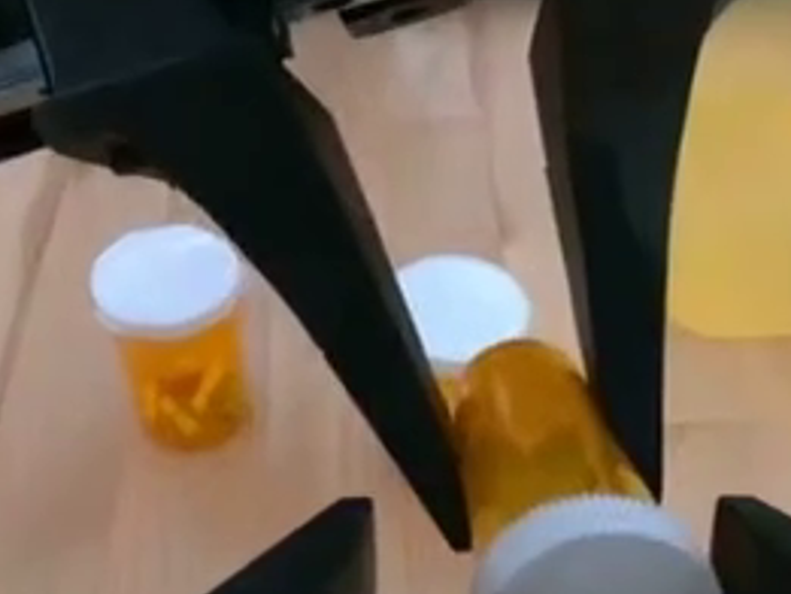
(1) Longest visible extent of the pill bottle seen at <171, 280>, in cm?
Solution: 7.5 centimetres
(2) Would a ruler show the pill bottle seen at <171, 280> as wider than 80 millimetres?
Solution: no
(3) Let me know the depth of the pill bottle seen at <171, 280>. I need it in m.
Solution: 0.299 metres
